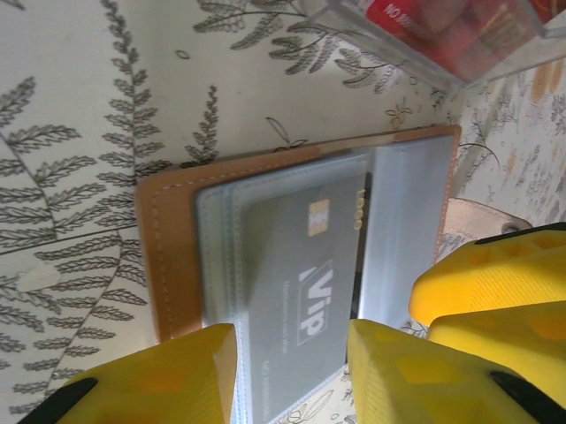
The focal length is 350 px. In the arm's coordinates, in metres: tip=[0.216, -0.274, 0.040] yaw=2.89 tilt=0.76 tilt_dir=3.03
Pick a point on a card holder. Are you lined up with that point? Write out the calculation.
Card holder: at (168, 265)
Spot straight below the gripper: (259, 315)
Error right in the image ≈ -0.022 m
Error up in the image ≈ 0.023 m
Image right, in the arm's axes = (cos(yaw), sin(yaw)) = (cos(2.89), sin(2.89)) = (-0.969, 0.249)
Image up, in the arm's axes = (-sin(yaw), cos(yaw)) = (-0.249, -0.969)
Move = error right × image right + error up × image up = -0.022 × (-0.969, 0.249) + 0.023 × (-0.249, -0.969) = (0.016, -0.028) m
Target = tip + move = (0.216, -0.274) + (0.016, -0.028) = (0.232, -0.302) m
Distance to move = √(0.016² + (-0.028)²) = 0.032 m
Lined up (within 0.02 m)? 0.032 ≥ 0.02, so no
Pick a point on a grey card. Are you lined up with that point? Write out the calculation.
Grey card: at (301, 265)
Spot straight below the gripper: (259, 315)
Error right in the image ≈ 0.017 m
Error up in the image ≈ 0.011 m
Image right, in the arm's axes = (cos(yaw), sin(yaw)) = (cos(2.89), sin(2.89)) = (-0.969, 0.249)
Image up, in the arm's axes = (-sin(yaw), cos(yaw)) = (-0.249, -0.969)
Move = error right × image right + error up × image up = 0.017 × (-0.969, 0.249) + 0.011 × (-0.249, -0.969) = (-0.019, -0.006) m
Target = tip + move = (0.216, -0.274) + (-0.019, -0.006) = (0.197, -0.280) m
Distance to move = √((-0.019)² + (-0.006)²) = 0.01992 m
Lined up (within 0.02 m)? 0.01992 < 0.02, so yes
